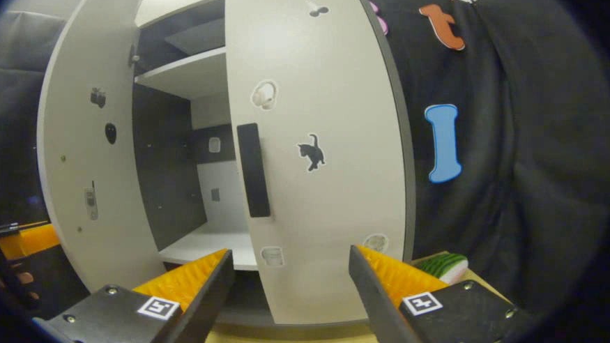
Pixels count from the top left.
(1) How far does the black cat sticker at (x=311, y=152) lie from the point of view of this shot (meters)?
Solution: Approximately 0.320 meters.
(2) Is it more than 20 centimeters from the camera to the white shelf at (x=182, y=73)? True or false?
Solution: true
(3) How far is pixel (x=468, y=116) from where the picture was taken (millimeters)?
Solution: The camera is 625 millimeters from pixel (x=468, y=116).
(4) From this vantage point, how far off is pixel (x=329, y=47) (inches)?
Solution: 11.7 inches, roughly.
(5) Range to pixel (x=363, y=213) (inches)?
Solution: It's about 12.8 inches away.
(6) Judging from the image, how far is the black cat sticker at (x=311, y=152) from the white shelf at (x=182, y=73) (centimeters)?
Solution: 36.1 centimeters
